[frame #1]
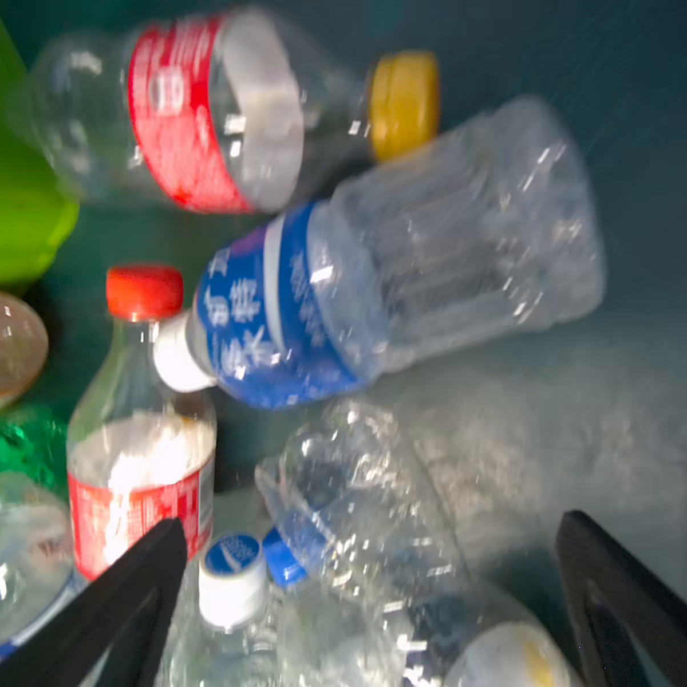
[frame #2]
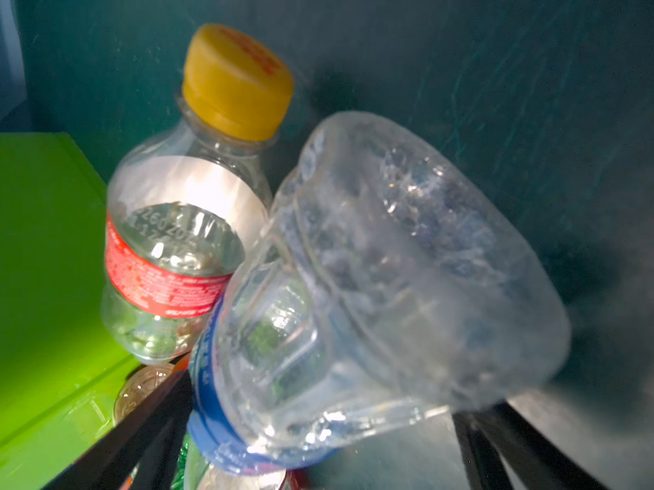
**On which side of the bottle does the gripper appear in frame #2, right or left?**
right

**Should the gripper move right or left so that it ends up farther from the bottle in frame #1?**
left

